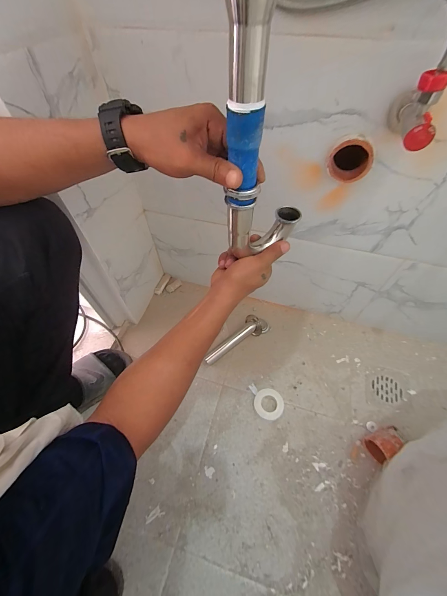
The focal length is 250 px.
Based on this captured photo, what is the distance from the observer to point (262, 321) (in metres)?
0.70

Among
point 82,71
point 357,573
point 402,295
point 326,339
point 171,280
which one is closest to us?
point 82,71

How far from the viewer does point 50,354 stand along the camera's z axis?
414 millimetres

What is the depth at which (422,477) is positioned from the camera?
0.33 meters

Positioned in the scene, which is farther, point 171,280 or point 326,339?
point 171,280

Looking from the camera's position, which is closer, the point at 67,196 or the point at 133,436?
the point at 133,436

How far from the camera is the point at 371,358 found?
651 mm

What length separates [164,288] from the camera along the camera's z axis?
0.76m

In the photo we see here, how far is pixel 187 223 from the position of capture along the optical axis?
599 millimetres

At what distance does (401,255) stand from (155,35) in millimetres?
544

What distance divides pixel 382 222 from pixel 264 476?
0.55 meters

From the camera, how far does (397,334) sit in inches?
26.95

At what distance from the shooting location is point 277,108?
360 millimetres

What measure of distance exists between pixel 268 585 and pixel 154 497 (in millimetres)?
243

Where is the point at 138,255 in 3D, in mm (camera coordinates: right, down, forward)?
(-217, -107, 635)

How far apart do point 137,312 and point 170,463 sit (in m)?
0.38

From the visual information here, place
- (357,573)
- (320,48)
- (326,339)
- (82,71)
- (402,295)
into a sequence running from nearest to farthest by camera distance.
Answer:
1. (320,48)
2. (82,71)
3. (357,573)
4. (402,295)
5. (326,339)

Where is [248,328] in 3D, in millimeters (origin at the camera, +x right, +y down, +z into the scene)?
(65, 80, 645)

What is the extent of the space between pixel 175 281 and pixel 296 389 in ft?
1.51

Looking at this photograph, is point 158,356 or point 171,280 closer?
point 158,356

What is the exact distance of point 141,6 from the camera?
1.053ft

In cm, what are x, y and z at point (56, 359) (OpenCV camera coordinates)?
(-29.2, 10.7, 43.6)

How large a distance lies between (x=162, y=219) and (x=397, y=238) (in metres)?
0.50
